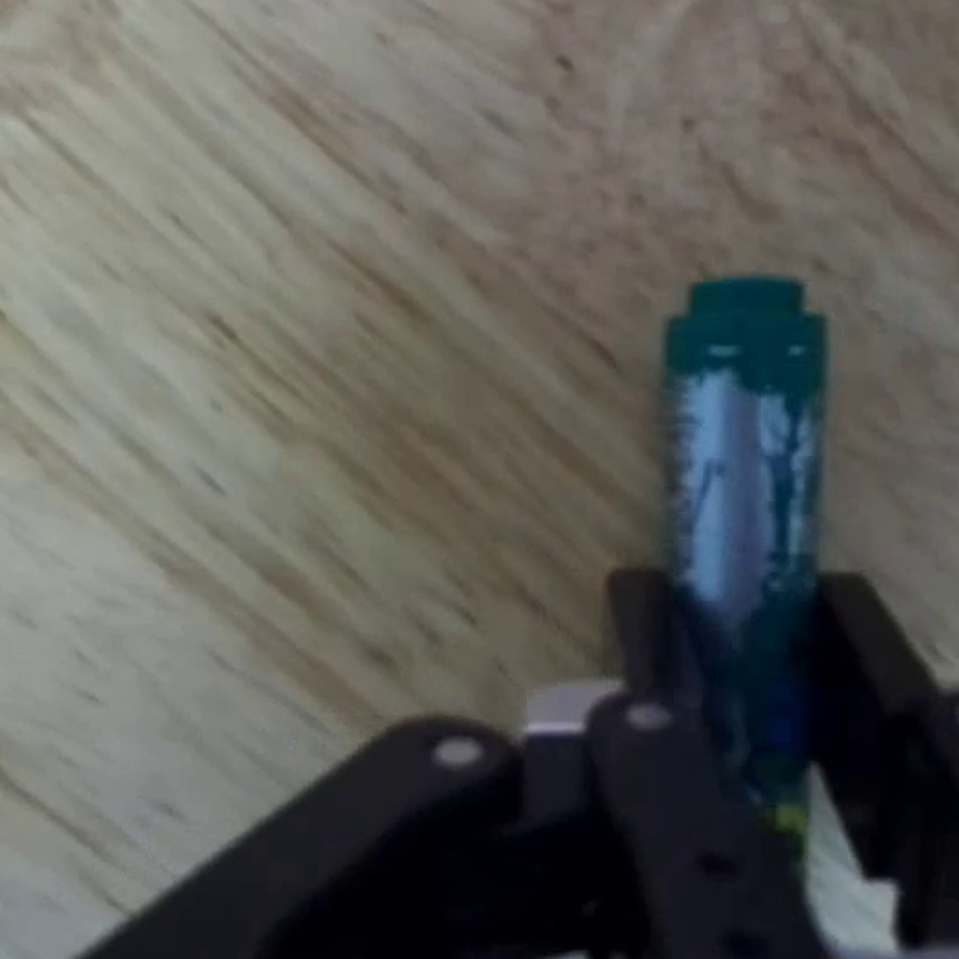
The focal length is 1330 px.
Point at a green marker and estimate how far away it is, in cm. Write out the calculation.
Pixel: (745, 351)
Opposite edges: (671, 558), (814, 558)
Apparent size = 814 - 671 = 143 px
True size ≈ 1.7 cm
Distance from the camera = focal length × true size / apparent size = 1330 × 1.7 / 143 = 15.8 cm
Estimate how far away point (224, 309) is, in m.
0.171
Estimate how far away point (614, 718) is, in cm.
12.7
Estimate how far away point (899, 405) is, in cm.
17.3
